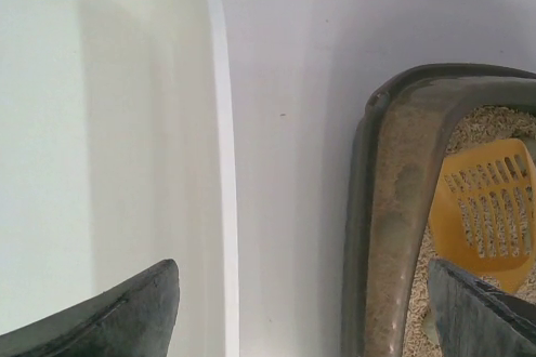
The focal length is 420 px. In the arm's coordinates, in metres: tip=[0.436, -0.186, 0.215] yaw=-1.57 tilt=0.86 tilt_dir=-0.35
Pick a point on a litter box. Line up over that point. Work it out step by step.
Litter box: at (415, 111)
Spot straight below the gripper: (238, 236)
Error right in the picture ≈ 0.125 m
Error up in the picture ≈ 0.079 m
Picture right, in the arm's axes = (cos(yaw), sin(yaw)) = (cos(-1.57), sin(-1.57)) = (0.001, -1.000)
Picture up, in the arm's axes = (-sin(yaw), cos(yaw)) = (1.000, 0.001)
Move = error right × picture right + error up × picture up = 0.125 × (0.001, -1.000) + 0.079 × (1.000, 0.001) = (0.079, -0.125) m
Target = tip + move = (0.436, -0.186) + (0.079, -0.125) = (0.515, -0.311) m
Distance to move = √(0.079² + (-0.125)²) = 0.148 m
Lined up already (within 0.02 m)? 0.148 ≥ 0.02, so no
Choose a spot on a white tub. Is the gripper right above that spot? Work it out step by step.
White tub: at (96, 173)
Spot straight below the gripper: (238, 236)
Error right in the picture ≈ -0.082 m
Error up in the picture ≈ 0.039 m
Picture right, in the arm's axes = (cos(yaw), sin(yaw)) = (cos(-1.57), sin(-1.57)) = (0.001, -1.000)
Picture up, in the arm's axes = (-sin(yaw), cos(yaw)) = (1.000, 0.001)
Move = error right × picture right + error up × picture up = -0.082 × (0.001, -1.000) + 0.039 × (1.000, 0.001) = (0.039, 0.082) m
Target = tip + move = (0.436, -0.186) + (0.039, 0.082) = (0.475, -0.104) m
Distance to move = √(0.039² + 0.082²) = 0.091 m
Lined up (within 0.02 m)? 0.091 ≥ 0.02, so no
